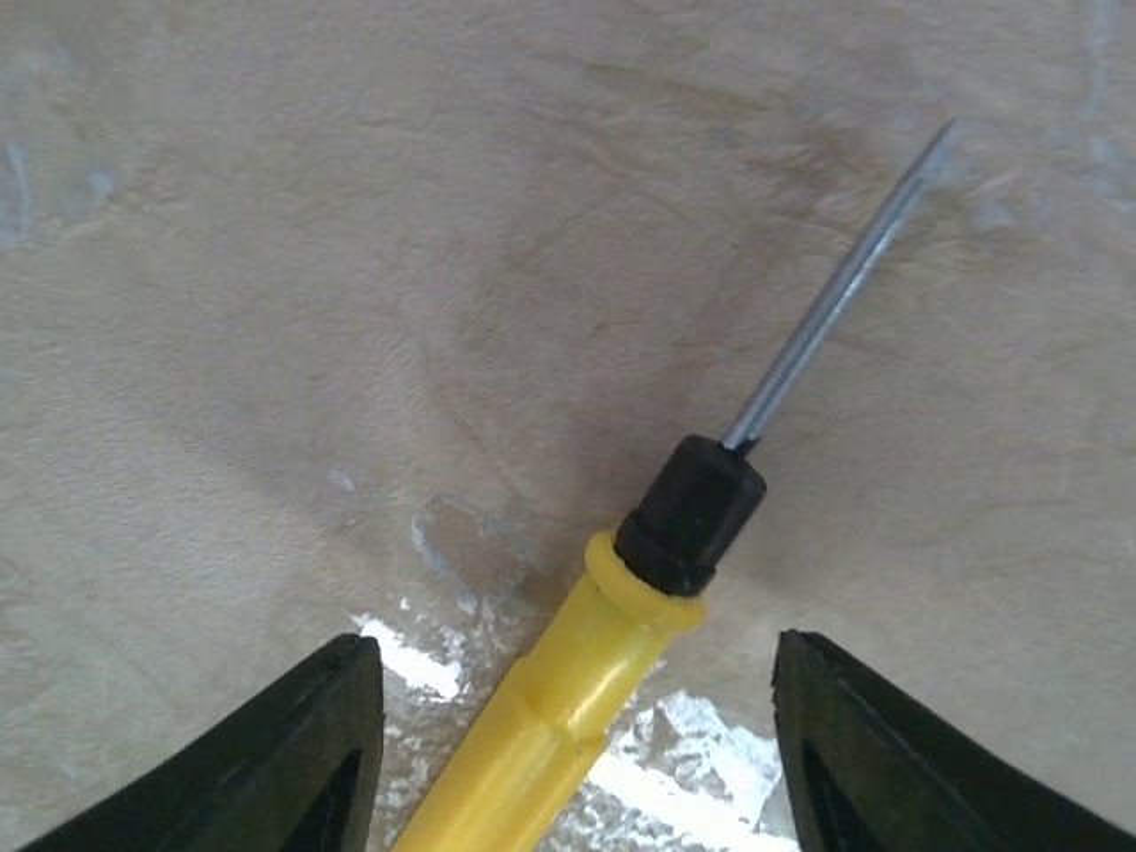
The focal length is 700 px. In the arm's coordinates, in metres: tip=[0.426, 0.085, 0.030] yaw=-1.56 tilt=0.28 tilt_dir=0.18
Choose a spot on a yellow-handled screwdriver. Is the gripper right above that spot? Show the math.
Yellow-handled screwdriver: pixel (568, 693)
Where the gripper would land: (580, 671)
Gap right in the picture: about -0.002 m
Gap up in the picture: about -0.004 m
Picture right, in the arm's axes = (cos(yaw), sin(yaw)) = (cos(-1.56), sin(-1.56)) = (0.011, -1.000)
Picture up, in the arm's axes = (-sin(yaw), cos(yaw)) = (1.000, 0.011)
Move = gap right * picture right + gap up * picture up = -0.002 * (0.011, -1.000) + (-0.004) * (1.000, 0.011) = (-0.004, 0.002) m
Goal = tip + move = (0.426, 0.085) + (-0.004, 0.002) = (0.422, 0.087) m
Length of the move = sqrt((-0.004)^2 + 0.002^2) = 0.004 m
Lined up (within 0.02 m)? 0.004 < 0.02, so yes
